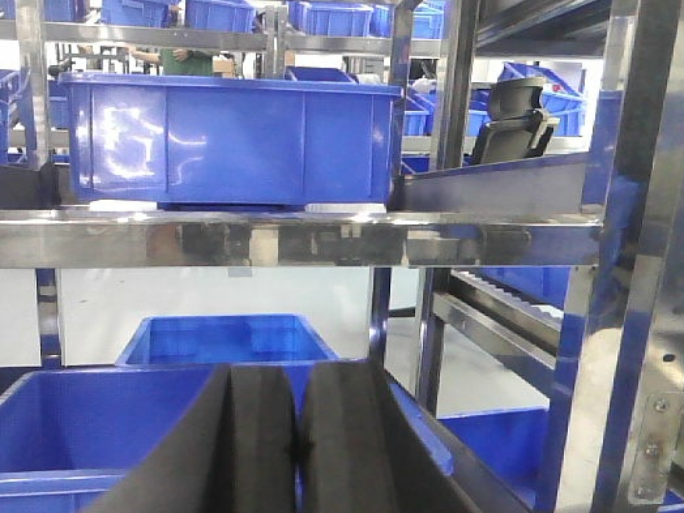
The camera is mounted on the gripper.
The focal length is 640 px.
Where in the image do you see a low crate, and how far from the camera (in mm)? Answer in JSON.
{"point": [41, 479], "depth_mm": 524}

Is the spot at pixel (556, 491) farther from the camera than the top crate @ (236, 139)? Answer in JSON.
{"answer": false}

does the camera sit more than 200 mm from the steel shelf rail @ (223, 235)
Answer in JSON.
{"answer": true}

